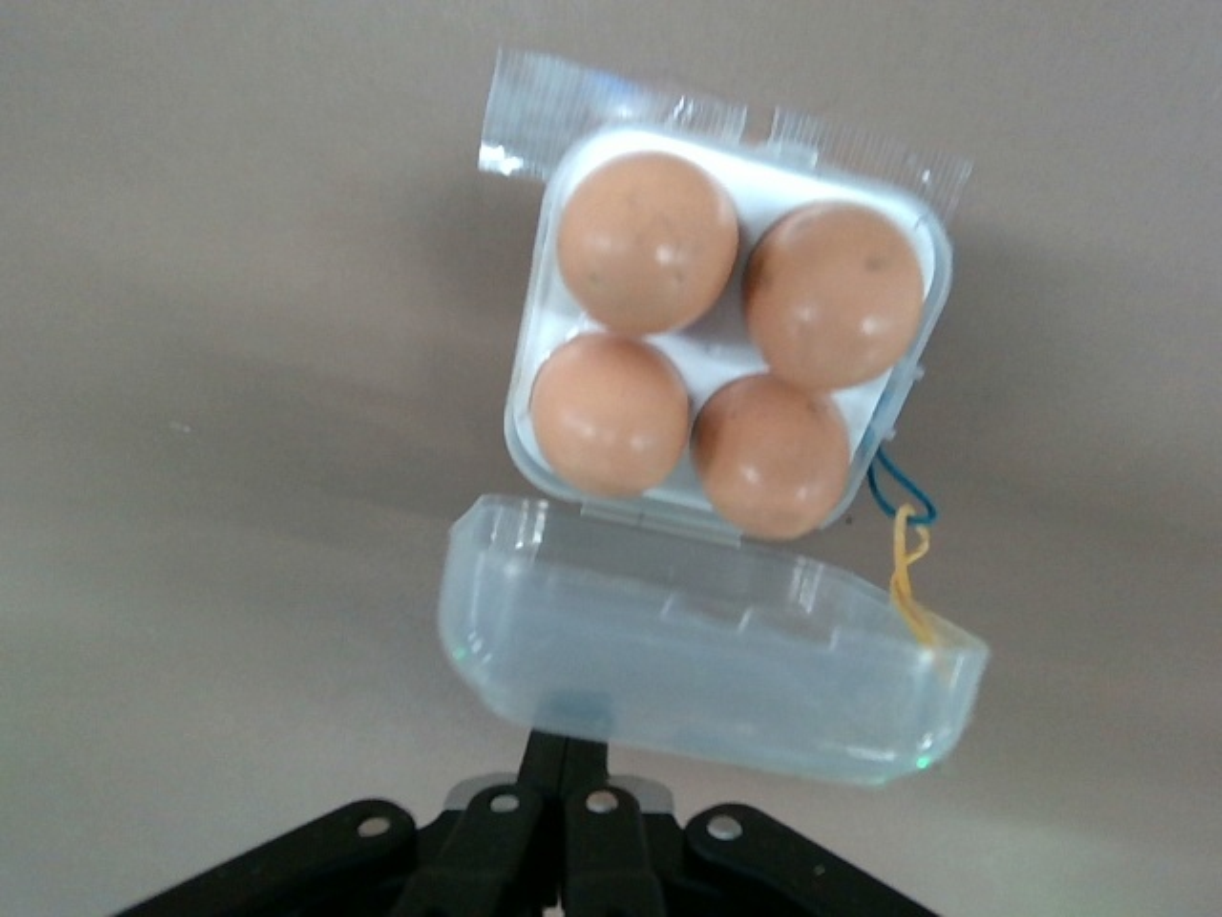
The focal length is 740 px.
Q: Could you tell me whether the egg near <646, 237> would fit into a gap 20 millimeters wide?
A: No
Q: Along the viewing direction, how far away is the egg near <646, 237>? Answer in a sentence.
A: The egg near <646, 237> lies at roughly 164 millimeters from the camera.
